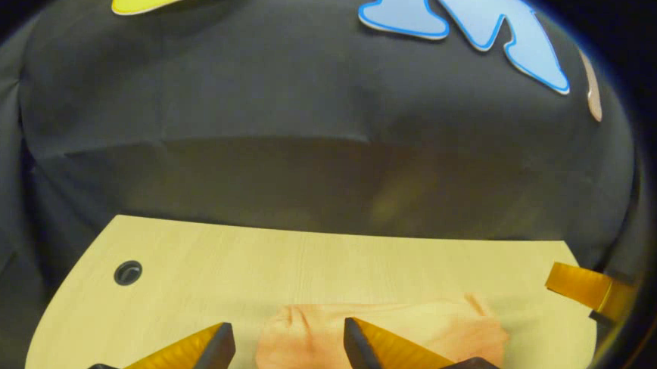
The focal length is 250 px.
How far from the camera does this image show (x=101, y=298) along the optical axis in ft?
0.758

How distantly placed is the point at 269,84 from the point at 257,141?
3.90 inches

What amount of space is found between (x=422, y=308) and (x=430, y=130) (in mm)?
312

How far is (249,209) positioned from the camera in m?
0.433

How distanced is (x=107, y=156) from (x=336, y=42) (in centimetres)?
47.3

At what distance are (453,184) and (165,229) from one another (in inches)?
22.66

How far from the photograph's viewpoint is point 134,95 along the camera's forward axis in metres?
0.273

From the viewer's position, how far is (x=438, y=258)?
43.6 centimetres

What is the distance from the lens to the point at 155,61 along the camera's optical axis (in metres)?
0.248

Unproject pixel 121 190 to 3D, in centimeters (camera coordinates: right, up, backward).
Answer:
(-44.9, 0.7, -39.1)

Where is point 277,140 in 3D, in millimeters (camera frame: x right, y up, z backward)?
(-72, 75, -344)

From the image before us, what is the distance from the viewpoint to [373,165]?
371 mm

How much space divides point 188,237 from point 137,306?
0.194 metres

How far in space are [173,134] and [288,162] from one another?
0.643 ft

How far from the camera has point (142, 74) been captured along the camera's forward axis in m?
0.256

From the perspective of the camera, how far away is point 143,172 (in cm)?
37.0

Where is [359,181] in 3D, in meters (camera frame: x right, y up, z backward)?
(0.050, 0.007, -0.390)

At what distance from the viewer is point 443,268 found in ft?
1.355

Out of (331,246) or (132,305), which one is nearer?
(132,305)

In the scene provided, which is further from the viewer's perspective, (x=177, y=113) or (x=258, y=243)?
(x=258, y=243)

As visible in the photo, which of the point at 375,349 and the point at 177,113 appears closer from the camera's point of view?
the point at 375,349
